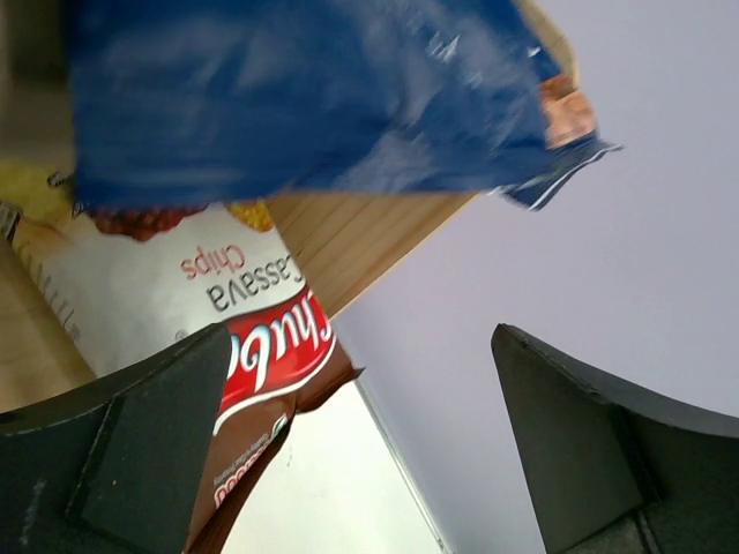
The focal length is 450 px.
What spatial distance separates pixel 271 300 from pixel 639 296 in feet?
1.541

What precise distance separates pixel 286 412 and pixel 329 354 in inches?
2.28

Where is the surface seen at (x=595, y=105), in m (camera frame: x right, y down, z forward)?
(0.279, -0.219, 0.555)

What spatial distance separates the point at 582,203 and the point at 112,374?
585 mm

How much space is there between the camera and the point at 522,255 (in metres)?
0.618

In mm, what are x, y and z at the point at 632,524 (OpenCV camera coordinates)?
(45, 42, 76)

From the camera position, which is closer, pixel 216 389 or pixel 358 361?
pixel 216 389

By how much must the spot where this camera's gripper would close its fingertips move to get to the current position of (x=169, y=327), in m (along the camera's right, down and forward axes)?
(-0.090, 0.002, 0.056)

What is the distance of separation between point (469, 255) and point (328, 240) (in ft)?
1.305

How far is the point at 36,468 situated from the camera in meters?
0.063

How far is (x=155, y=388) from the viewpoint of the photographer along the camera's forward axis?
0.319 feet

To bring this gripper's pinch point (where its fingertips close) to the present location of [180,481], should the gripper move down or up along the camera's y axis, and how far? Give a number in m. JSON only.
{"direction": "down", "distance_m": 0.031}

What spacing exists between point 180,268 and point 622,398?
19.4 centimetres

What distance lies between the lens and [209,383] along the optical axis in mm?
130

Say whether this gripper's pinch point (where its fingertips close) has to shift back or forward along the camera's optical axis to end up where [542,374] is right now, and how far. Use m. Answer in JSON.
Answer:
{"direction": "back", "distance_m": 0.036}

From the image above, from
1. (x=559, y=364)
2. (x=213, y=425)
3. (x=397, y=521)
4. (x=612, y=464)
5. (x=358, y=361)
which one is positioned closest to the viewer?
(x=612, y=464)

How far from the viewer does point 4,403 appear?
203 mm

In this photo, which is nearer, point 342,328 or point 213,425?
point 213,425

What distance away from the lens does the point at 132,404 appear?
88mm

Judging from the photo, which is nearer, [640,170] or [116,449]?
[116,449]

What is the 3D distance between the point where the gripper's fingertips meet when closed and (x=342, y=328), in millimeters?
651

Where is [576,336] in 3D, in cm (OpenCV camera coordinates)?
(26.6, 7.1, 58.1)

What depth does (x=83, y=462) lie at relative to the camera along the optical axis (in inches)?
2.88

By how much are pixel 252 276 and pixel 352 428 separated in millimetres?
446

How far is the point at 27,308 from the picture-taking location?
0.769ft

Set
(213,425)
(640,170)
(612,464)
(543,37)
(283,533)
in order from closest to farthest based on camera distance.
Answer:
1. (612,464)
2. (213,425)
3. (543,37)
4. (283,533)
5. (640,170)

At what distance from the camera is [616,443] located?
0.080 metres
